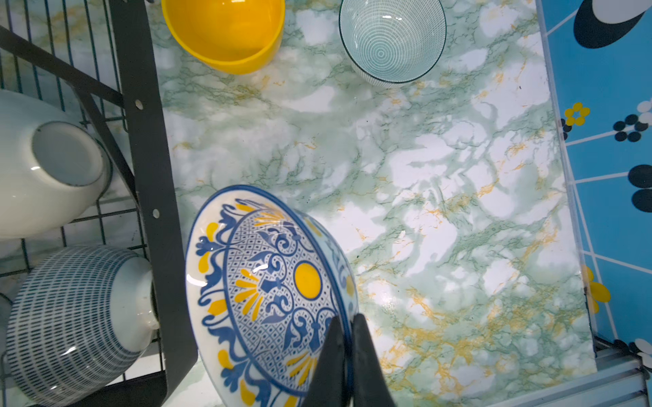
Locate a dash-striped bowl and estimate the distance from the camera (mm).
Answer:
(70,316), 156 mm

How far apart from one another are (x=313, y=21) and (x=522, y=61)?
11.47 inches

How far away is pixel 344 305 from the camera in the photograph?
0.084 metres

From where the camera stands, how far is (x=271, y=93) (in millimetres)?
280

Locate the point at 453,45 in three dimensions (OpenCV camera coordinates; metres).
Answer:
(0.155, -0.194, 0.309)

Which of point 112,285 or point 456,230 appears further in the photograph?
point 456,230

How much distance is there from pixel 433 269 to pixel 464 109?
202 mm

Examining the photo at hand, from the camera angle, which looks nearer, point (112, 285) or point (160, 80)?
point (112, 285)

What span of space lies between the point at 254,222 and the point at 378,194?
7.25 inches

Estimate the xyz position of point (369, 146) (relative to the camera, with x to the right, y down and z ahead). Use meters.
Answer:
(0.039, -0.063, 0.291)

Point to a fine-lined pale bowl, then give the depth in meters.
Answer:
(392, 42), 0.285 meters

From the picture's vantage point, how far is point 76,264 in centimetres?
17.0

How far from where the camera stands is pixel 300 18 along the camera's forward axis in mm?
288

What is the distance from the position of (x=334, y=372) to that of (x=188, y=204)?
266mm

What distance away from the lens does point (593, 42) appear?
306 mm

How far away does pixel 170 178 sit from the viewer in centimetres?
23.8

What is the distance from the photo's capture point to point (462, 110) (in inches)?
12.03

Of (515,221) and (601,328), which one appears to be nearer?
(515,221)

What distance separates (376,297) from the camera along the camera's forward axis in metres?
0.284
